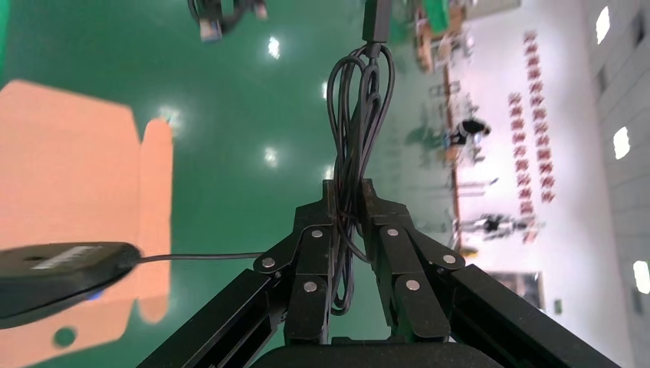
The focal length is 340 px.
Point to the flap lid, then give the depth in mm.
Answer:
(68, 176), 425 mm

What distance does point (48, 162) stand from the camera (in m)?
0.408

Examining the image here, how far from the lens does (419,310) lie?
0.261 ft

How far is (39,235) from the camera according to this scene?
1.295 ft

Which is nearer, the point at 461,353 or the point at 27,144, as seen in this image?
the point at 461,353

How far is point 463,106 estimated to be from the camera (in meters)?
5.142

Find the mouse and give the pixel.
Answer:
(60, 277)

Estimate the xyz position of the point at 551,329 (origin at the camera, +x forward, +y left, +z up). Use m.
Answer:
(0.075, -0.051, -0.032)

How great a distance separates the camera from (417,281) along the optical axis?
0.089m

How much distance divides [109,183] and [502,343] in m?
0.524

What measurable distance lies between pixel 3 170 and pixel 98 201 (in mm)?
104

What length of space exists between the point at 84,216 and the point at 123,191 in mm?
63

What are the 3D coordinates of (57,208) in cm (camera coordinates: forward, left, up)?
(41.1, 33.6, -2.6)

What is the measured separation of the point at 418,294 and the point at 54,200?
1.593 ft

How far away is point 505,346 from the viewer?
0.081m

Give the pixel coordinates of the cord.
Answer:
(357, 130)

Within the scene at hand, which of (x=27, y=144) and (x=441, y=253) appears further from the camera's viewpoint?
(x=27, y=144)

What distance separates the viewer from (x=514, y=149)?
196.19 inches

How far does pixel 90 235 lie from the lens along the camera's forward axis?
44.1 cm
